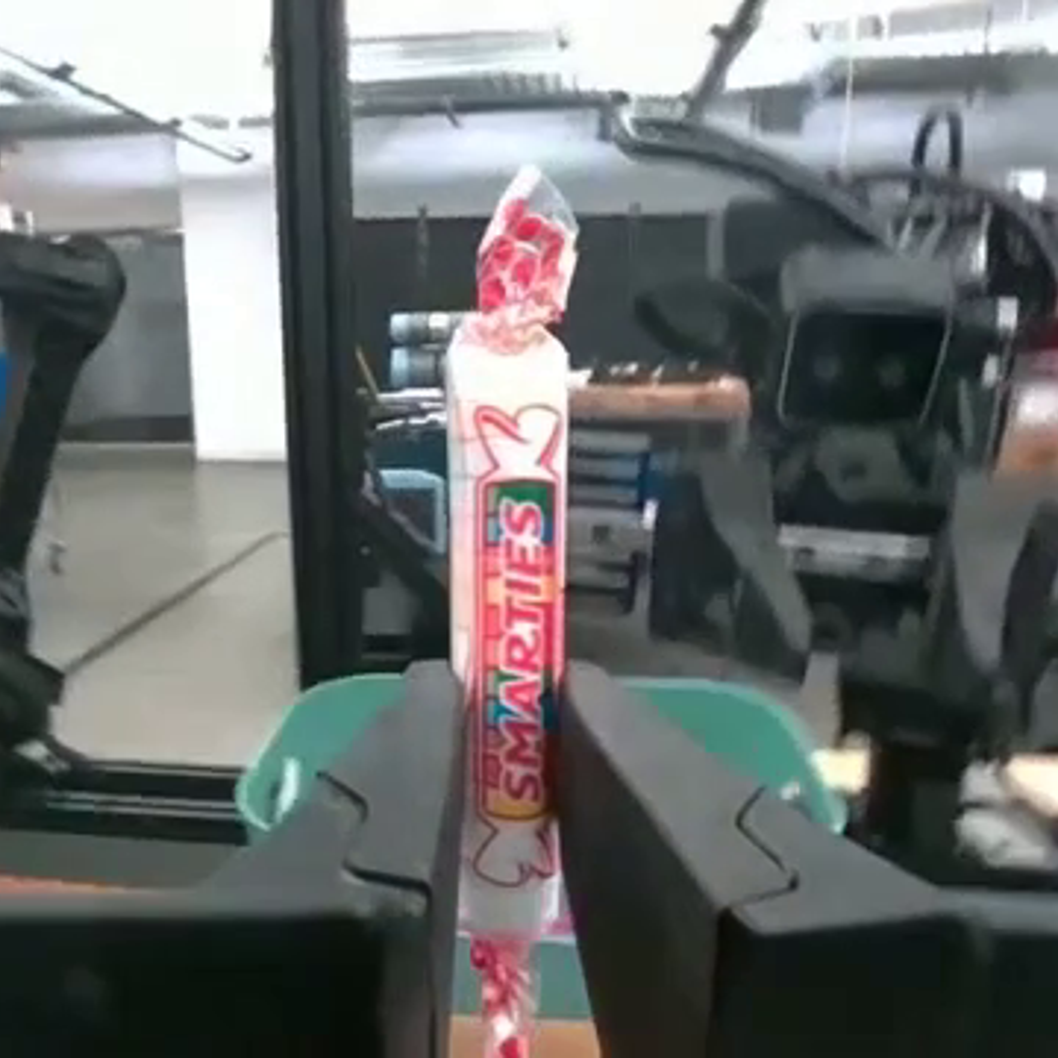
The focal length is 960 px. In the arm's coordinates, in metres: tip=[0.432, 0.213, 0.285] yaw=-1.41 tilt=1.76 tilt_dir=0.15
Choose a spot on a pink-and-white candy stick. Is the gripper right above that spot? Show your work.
Pink-and-white candy stick: pixel (518, 504)
Where the gripper would land: (521, 694)
Offset right in the picture ≈ 0.000 m
Offset up in the picture ≈ -0.006 m, ignoring height (the point only appears above the landing spot because of the viewpoint)
Picture right, in the arm's axes = (cos(yaw), sin(yaw)) = (cos(-1.41), sin(-1.41)) = (0.160, -0.987)
Picture up, in the arm's axes = (-sin(yaw), cos(yaw)) = (0.987, 0.160)
Move = offset right × picture right + offset up × picture up = 0.000 × (0.160, -0.987) + (-0.006) × (0.987, 0.160) = (-0.006, -0.001) m
Goal = tip + move = (0.432, 0.213) + (-0.006, -0.001) = (0.426, 0.212) m
Length of the move = √((-0.006)² + (-0.001)²) = 0.006 m
Lined up (within 0.02 m)? 0.006 < 0.02, so yes
